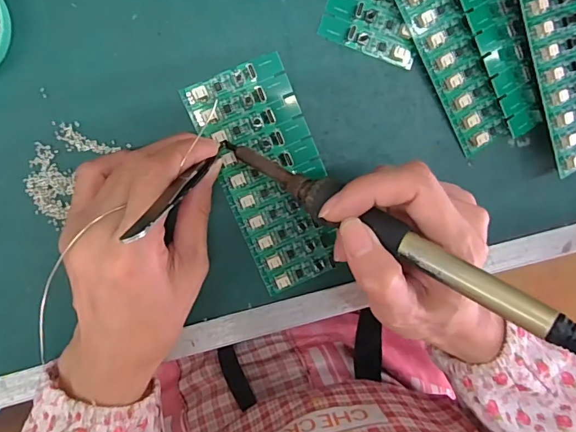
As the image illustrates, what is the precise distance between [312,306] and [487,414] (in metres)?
0.119

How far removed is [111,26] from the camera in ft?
0.790

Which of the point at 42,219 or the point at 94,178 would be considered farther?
the point at 42,219

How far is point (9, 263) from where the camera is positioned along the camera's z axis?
0.259 m

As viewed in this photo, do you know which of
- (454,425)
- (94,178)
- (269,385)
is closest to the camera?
(94,178)

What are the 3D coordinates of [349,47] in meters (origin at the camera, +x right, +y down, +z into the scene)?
(0.038, -0.105, 0.262)

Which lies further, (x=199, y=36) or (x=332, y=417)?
(x=332, y=417)

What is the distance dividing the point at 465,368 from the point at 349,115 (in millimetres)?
167

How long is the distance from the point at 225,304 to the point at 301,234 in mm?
66

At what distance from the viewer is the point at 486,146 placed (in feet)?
0.940

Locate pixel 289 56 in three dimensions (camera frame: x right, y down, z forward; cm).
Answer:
(0.1, -9.8, 25.8)

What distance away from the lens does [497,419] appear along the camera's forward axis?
0.276 m

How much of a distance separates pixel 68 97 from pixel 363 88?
0.177 meters

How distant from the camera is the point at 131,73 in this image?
0.249 m

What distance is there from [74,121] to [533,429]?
32.7 centimetres

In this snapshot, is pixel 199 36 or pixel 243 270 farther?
pixel 243 270

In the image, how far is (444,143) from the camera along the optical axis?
28.4 centimetres

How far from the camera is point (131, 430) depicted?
9.65 inches

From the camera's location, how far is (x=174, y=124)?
0.259 m

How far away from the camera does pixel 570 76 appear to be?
0.274 meters

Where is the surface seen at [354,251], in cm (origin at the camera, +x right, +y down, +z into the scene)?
(3.0, 1.5, 20.4)

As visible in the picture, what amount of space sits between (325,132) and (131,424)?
0.644 feet

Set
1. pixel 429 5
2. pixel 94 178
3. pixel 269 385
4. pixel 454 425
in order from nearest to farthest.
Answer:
pixel 94 178 → pixel 429 5 → pixel 454 425 → pixel 269 385
